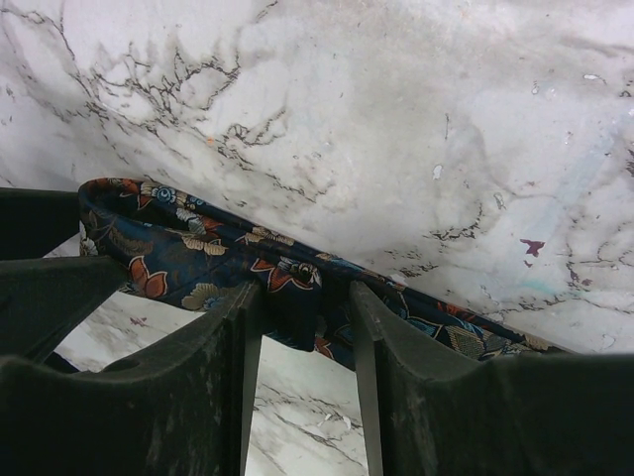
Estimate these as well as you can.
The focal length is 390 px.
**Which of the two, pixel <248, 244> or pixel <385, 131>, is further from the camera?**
Pixel <248, 244>.

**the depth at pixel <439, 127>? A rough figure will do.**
12 centimeters.

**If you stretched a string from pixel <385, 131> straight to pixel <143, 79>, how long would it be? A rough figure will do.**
11 centimeters.

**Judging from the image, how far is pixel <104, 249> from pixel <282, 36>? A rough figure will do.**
11 centimeters.

